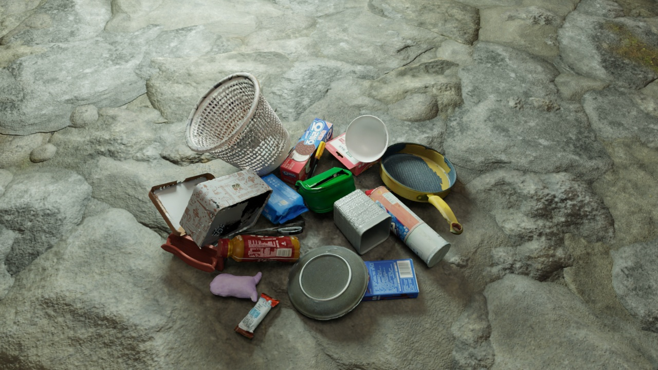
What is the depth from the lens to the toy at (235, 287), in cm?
100.8
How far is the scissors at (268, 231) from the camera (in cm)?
109.1
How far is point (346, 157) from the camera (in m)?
1.241
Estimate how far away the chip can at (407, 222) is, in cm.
109.7
